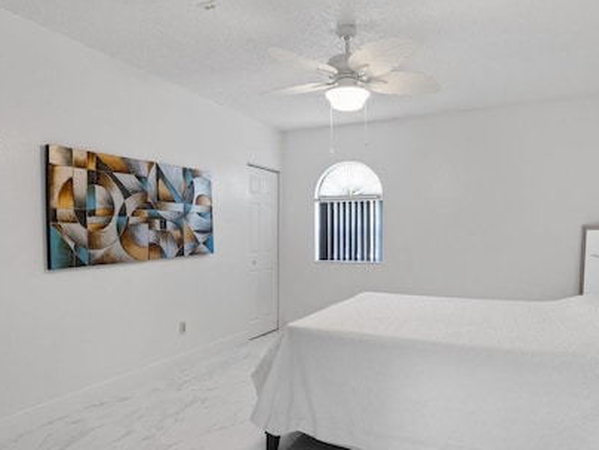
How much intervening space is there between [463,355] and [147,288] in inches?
103

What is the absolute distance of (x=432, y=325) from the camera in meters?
2.31

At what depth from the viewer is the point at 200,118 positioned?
4.25 meters

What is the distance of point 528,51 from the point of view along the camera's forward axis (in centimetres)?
301

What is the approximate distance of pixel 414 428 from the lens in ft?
6.62

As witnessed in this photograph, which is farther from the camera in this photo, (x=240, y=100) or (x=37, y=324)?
(x=240, y=100)

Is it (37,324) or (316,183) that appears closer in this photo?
(37,324)

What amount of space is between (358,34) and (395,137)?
222 centimetres

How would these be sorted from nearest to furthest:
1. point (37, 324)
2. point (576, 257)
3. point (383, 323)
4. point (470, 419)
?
1. point (470, 419)
2. point (383, 323)
3. point (37, 324)
4. point (576, 257)

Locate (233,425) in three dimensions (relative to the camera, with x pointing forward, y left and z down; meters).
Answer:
(2.80, 0.40, 1.26)

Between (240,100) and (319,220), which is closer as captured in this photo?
(240,100)

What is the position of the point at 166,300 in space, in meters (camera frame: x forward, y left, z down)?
(3.87, 1.11, 0.65)

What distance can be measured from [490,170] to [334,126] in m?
1.85

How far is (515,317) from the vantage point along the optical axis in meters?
2.45

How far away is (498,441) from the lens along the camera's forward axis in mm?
1839

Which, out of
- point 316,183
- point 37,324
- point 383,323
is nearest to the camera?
point 383,323

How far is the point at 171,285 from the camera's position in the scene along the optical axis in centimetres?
391

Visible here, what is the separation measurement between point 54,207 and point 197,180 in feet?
4.56

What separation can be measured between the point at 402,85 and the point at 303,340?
1.56 metres

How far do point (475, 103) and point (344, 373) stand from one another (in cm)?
319

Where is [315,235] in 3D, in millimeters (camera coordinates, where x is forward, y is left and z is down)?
(5387, -208, 130)

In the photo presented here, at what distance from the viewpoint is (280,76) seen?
364 centimetres

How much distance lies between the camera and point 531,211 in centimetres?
419
